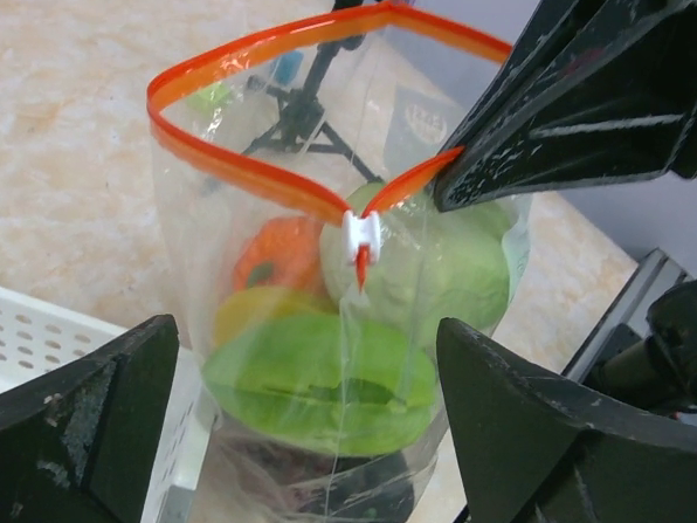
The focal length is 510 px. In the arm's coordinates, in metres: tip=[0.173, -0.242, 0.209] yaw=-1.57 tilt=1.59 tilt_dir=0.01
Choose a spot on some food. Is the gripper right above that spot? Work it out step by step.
Food: at (347, 406)
Where the gripper would land: (183, 511)
Gap right in the picture ≈ 0.036 m
Gap up in the picture ≈ 0.003 m
Picture right, in the arm's axes = (cos(yaw), sin(yaw)) = (cos(-1.57), sin(-1.57)) = (0.001, -1.000)
Picture up, in the arm's axes = (-sin(yaw), cos(yaw)) = (1.000, 0.001)
Move = gap right × picture right + gap up × picture up = 0.036 × (0.001, -1.000) + 0.003 × (1.000, 0.001) = (0.003, -0.036) m
Goal = tip + move = (0.173, -0.242) + (0.003, -0.036) = (0.176, -0.278) m
Length of the move = √(0.003² + (-0.036)²) = 0.036 m
Lined up (within 0.02 m)? 0.036 ≥ 0.02, so no
